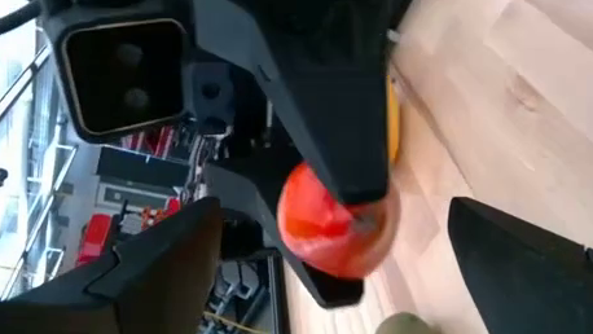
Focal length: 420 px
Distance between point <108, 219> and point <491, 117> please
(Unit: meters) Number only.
3.022
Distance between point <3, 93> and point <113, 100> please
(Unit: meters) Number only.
5.302
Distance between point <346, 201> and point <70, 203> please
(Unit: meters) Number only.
5.790
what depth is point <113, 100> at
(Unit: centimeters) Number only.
15.8
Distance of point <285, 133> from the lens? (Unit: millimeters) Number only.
171
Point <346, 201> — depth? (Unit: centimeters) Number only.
8.7
